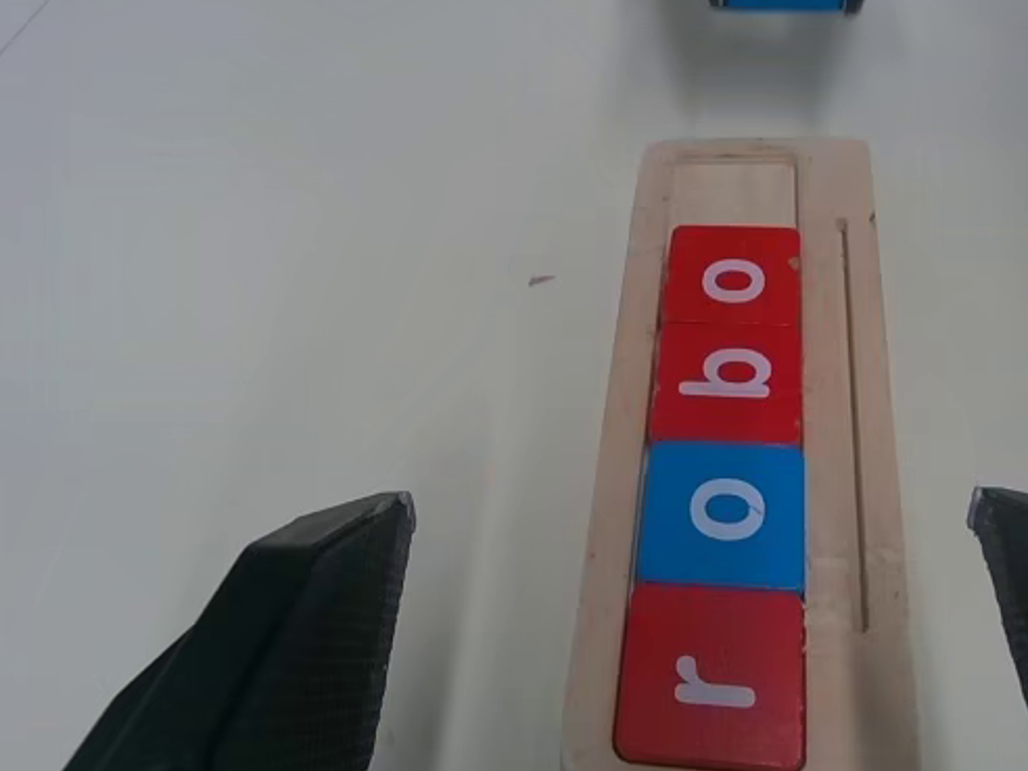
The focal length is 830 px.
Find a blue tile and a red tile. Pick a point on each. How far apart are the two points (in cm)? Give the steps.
Blue tile: pixel (723, 504), depth ≈ 15.9 cm
Red tile: pixel (715, 659), depth ≈ 14.3 cm
Gap across the image ≈ 2.6 cm
Depth gap = 15.9 − 14.3 = 1.6 cm
Total distance = √(gap across the image² + depth gap²) = √(2.6² + 1.6²) = 3.1 cm
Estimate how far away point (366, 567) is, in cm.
8.8
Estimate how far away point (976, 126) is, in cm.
22.5
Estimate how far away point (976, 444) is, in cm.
17.3
